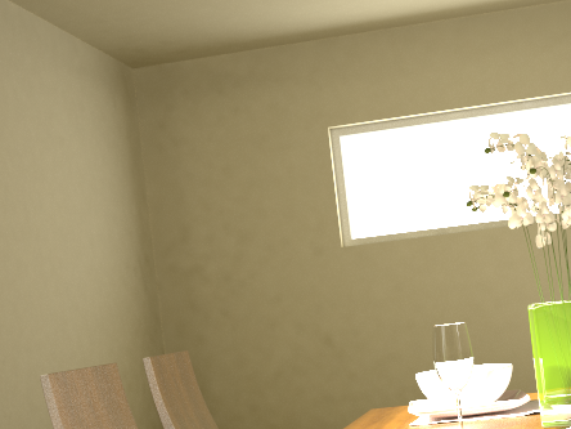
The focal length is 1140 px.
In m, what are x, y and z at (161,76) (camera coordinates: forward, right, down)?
(8.33, -0.89, -0.98)

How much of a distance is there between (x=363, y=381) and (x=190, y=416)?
16.7 ft

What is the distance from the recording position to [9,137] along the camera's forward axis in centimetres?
622

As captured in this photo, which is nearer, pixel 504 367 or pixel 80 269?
pixel 504 367

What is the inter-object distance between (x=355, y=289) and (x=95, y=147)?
201 centimetres

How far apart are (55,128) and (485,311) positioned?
307 centimetres

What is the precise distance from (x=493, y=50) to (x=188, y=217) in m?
2.43

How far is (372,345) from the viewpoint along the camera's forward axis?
786cm

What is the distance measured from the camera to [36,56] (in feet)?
22.1

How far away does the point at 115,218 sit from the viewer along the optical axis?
760 cm

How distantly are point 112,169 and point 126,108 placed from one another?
622 millimetres

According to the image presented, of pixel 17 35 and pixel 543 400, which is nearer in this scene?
pixel 543 400

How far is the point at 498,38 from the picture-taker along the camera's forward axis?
7816 mm

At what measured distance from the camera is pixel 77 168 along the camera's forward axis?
7093mm

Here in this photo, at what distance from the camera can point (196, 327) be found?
8146 mm

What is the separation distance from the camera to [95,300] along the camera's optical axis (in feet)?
23.2

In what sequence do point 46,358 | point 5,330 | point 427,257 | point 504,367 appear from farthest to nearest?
point 427,257
point 46,358
point 5,330
point 504,367

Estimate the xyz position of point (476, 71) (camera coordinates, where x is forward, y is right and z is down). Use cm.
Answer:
(783, 131, -97)

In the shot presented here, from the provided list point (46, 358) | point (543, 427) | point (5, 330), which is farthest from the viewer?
point (46, 358)

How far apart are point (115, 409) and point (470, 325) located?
5565 millimetres

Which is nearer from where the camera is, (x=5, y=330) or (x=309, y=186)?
(x=5, y=330)

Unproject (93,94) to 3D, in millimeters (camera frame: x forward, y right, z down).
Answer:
(7528, -1242, -768)

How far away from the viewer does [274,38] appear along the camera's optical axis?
26.0 feet
